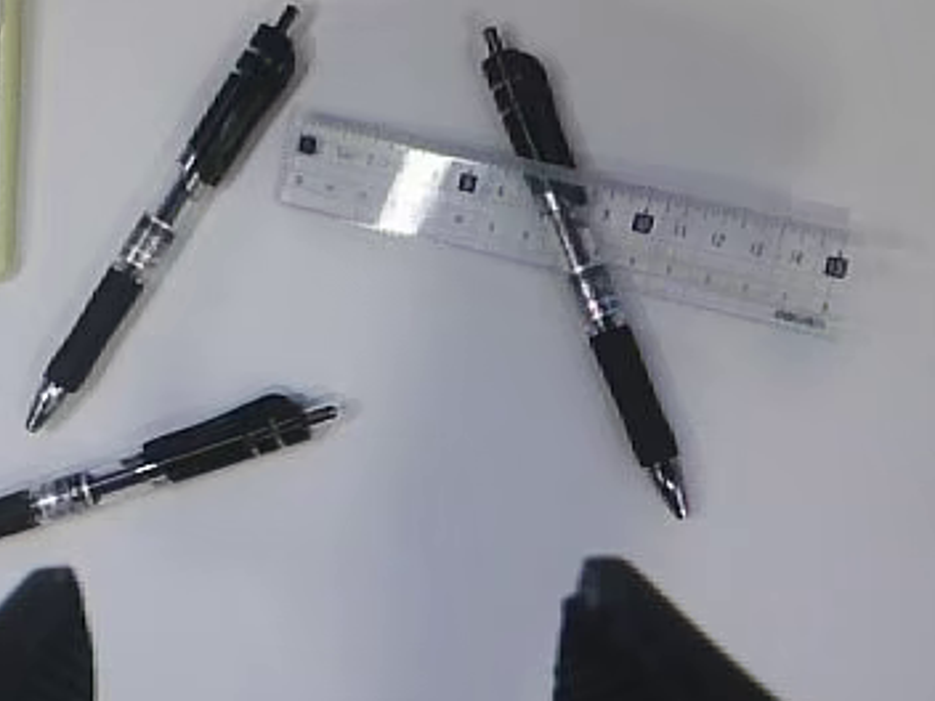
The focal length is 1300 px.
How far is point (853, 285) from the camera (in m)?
0.358
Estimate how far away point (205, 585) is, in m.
0.379
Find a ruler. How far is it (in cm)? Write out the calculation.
Location: (768, 264)
Endpoints: (286, 165), (851, 278)
Size in pixels = √((851 − 286)² + (278 − 165)²) = 576 px
Real size ≈ 16.0 cm
Distance = focal length × real size / size in pixels = 1300 × 16.0 / 576 = 36.1 cm
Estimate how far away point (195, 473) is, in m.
0.376
